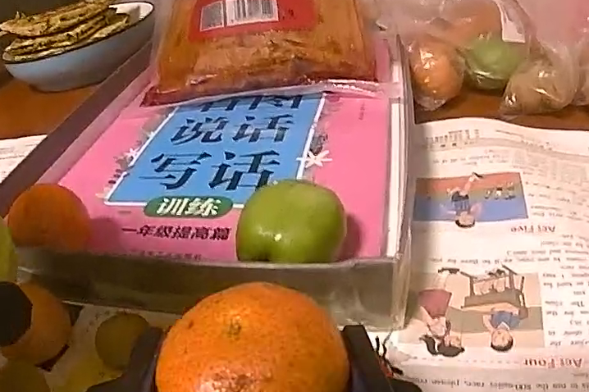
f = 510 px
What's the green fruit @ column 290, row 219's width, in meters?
0.043 m
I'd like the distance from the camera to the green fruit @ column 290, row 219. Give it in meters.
0.196 m
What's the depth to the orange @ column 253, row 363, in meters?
0.091 m
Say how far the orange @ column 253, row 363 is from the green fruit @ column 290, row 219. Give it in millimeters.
109 mm
